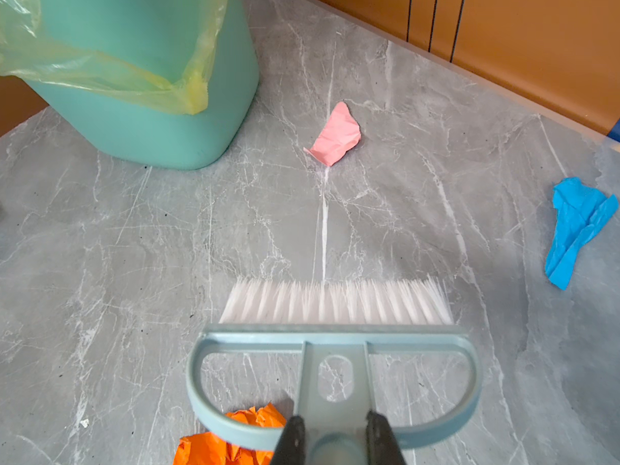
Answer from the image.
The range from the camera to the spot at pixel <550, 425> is 9.1 in.
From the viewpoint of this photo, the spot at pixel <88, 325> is 13.2 in away.
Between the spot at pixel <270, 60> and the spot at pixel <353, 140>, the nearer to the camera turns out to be the spot at pixel <353, 140>.
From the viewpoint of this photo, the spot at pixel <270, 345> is 4.6 in away.
